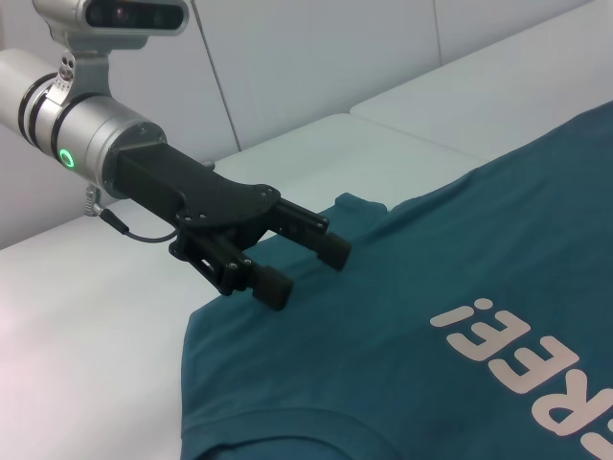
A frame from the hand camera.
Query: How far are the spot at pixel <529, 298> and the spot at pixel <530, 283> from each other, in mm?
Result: 19 millimetres
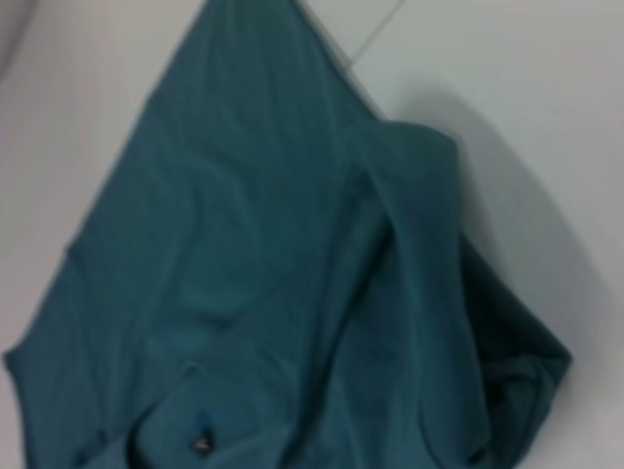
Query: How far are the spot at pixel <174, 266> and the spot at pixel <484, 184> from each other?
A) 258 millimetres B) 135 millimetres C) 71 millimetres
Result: A) 258 millimetres
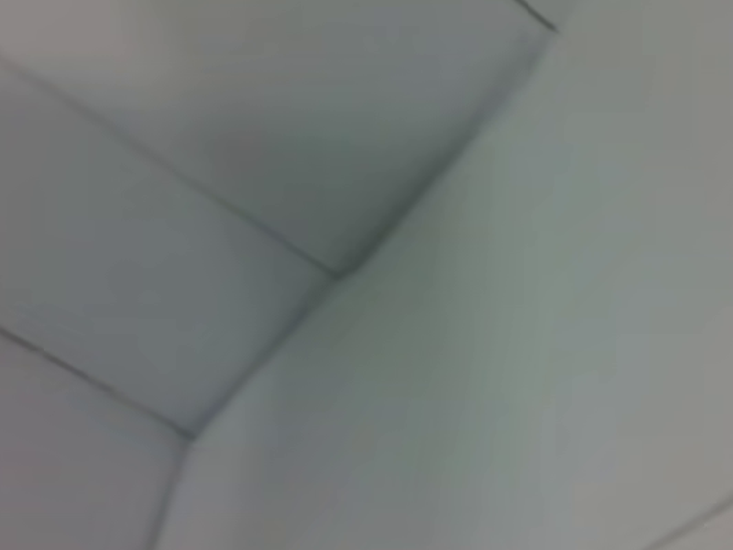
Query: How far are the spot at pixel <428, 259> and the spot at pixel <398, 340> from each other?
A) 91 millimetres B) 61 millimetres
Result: A) 91 millimetres
